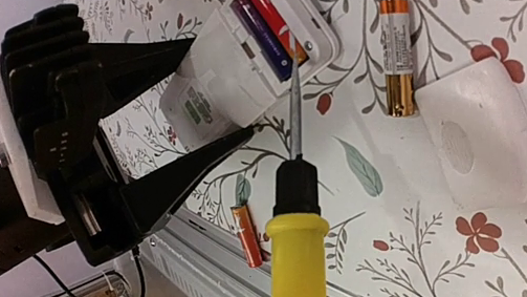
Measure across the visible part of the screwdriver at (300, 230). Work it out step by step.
True span ~ 1.7 cm
Endpoints: (266, 231), (328, 230)
Span in the image = sqrt((328 - 266)**2 + (231 - 230)**2) = 62 px
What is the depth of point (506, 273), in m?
0.12
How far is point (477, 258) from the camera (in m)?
0.12
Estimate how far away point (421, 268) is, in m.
0.15
